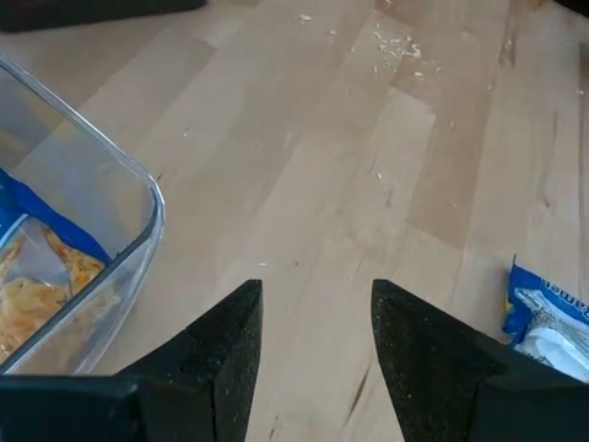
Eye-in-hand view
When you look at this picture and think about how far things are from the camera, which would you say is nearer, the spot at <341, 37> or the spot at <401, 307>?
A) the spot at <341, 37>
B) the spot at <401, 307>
B)
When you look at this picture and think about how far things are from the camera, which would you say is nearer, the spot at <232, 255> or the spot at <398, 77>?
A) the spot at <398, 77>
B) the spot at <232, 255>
B)
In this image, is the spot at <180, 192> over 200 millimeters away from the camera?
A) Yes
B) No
A)
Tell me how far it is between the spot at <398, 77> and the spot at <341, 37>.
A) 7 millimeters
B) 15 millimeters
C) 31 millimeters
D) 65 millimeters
D)
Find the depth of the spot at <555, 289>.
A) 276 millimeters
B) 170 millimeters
A)
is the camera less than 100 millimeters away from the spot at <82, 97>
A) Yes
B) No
B)
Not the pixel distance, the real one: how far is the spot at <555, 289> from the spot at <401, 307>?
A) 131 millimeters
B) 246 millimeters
B)
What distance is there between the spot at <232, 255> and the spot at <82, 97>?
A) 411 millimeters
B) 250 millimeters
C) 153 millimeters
C)
